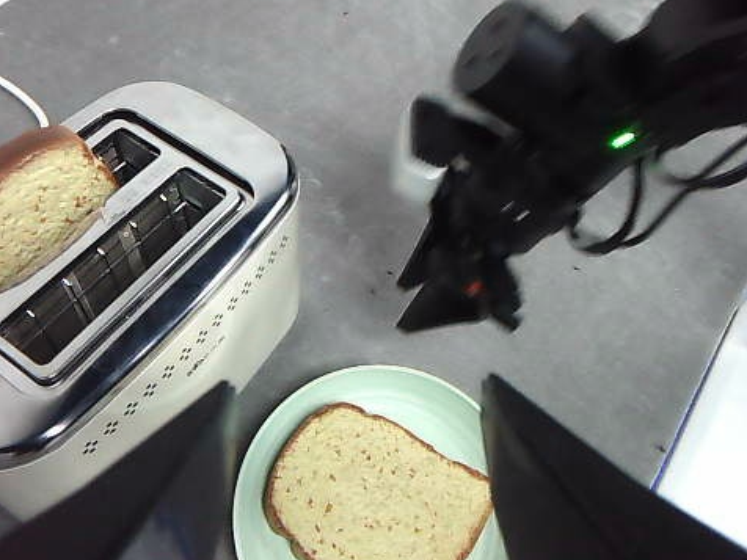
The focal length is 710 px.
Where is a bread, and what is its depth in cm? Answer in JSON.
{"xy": [374, 509], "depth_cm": 47.6}
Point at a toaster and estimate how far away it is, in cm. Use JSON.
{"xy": [32, 386], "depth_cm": 35.0}
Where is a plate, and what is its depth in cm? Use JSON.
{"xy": [416, 399], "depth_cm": 55.4}
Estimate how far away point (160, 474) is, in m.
0.089
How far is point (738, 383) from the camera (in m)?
0.581
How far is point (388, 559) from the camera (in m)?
0.457
